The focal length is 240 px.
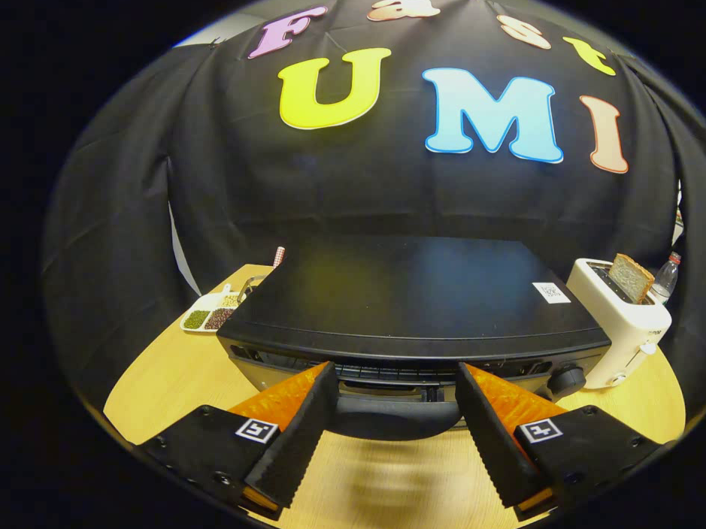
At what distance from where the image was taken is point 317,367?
0.135 metres

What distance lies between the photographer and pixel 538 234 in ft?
1.585

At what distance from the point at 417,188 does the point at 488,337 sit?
46.8cm

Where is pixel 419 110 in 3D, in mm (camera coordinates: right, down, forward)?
(131, -419, 439)

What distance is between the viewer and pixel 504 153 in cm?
42.8

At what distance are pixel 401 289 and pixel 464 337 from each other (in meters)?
0.076

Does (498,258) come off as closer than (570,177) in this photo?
Yes

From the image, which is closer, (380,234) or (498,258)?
(498,258)

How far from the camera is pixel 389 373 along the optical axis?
0.141 meters

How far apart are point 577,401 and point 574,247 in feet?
1.673

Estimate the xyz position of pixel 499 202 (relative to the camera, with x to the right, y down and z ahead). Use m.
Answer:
(0.341, -0.176, 0.483)

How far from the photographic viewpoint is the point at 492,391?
8.8 centimetres

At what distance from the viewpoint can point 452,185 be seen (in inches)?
19.66

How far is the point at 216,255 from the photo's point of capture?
71.0 cm

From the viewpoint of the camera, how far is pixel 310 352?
5.84 inches

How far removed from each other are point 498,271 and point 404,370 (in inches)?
6.22

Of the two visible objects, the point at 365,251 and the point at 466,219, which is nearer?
the point at 365,251
